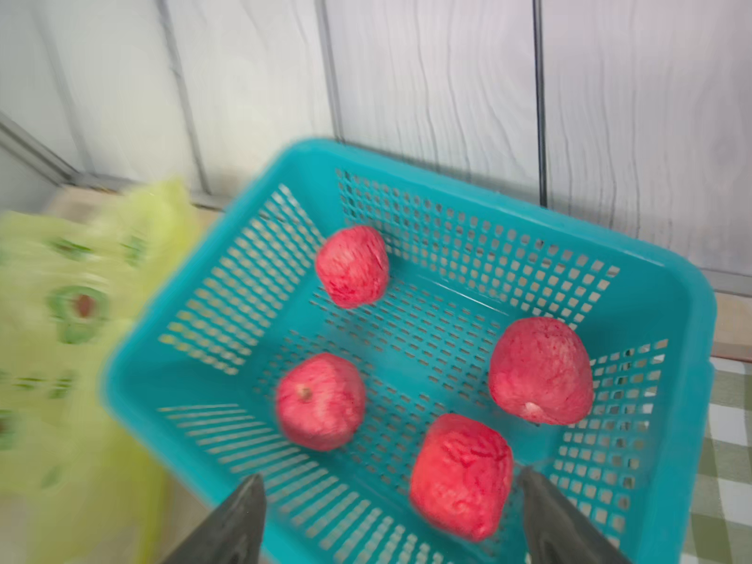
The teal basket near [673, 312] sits 21.4 centimetres from the gripper's fingertips.
